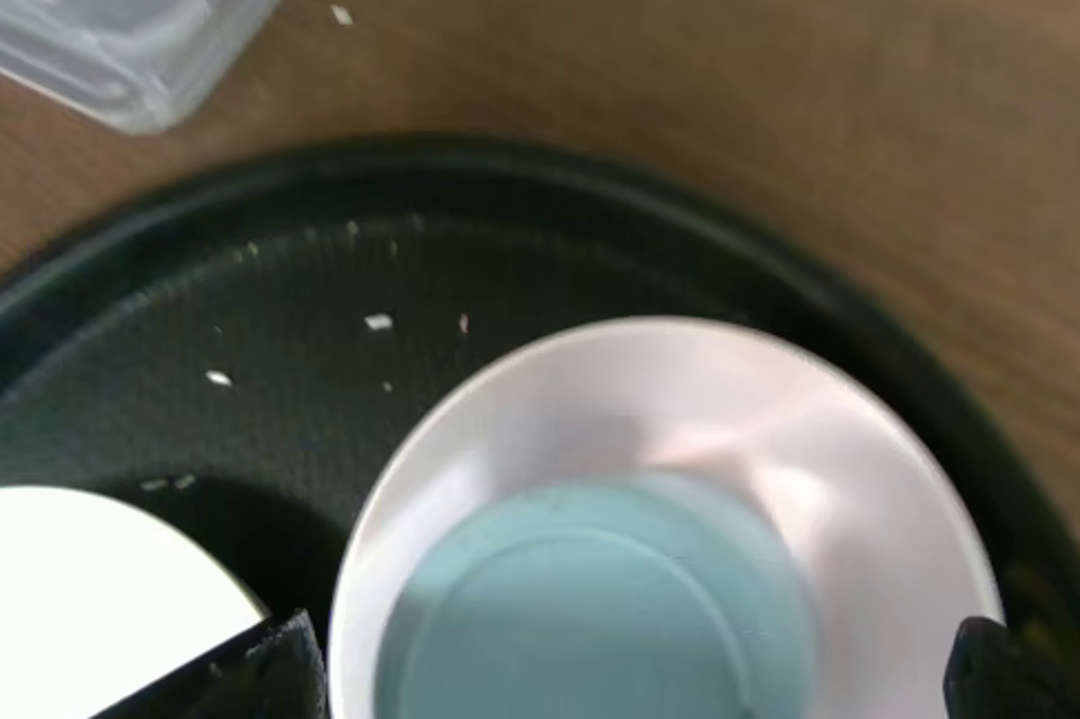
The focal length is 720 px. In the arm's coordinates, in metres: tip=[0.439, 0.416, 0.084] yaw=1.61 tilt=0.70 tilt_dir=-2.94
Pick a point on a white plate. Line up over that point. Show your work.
White plate: pixel (686, 396)
Going straight down, the gripper lands at: (670, 617)
Error right in the image: about 0.006 m
Error up in the image: about 0.046 m
Image right, in the arm's axes = (cos(yaw), sin(yaw)) = (cos(1.61), sin(1.61)) = (-0.039, 0.999)
Image up, in the arm's axes = (-sin(yaw), cos(yaw)) = (-0.999, -0.039)
Move = error right * image right + error up * image up = 0.006 * (-0.039, 0.999) + 0.046 * (-0.999, -0.039) = (-0.046, 0.004) m
Goal = tip + move = (0.439, 0.416) + (-0.046, 0.004) = (0.393, 0.420) m
Length of the move = sqrt((-0.046)^2 + 0.004^2) = 0.046 m
Lined up already (within 0.02 m)? 0.046 >= 0.02, so no
